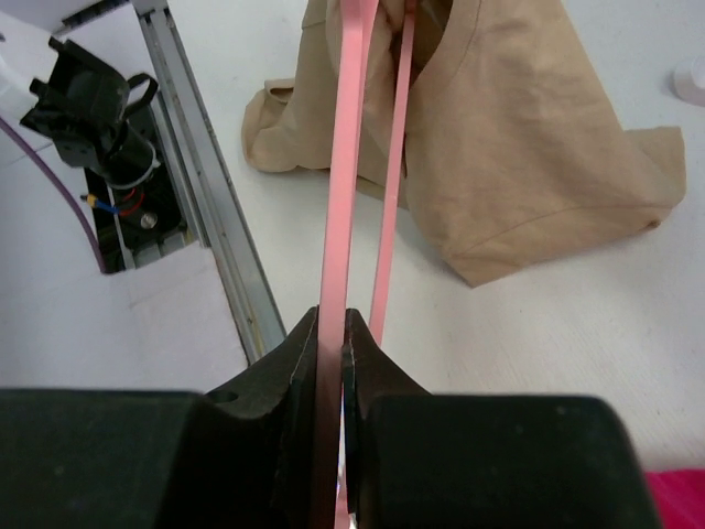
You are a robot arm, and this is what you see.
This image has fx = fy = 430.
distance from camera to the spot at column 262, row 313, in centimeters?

41.8 cm

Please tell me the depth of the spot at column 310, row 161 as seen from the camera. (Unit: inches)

16.7 in

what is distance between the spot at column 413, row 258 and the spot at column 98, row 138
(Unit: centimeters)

31.1 cm

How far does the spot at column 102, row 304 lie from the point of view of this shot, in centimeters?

44.9 cm

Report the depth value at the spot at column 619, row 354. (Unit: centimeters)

34.7 cm

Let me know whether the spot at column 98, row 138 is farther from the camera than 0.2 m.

Yes

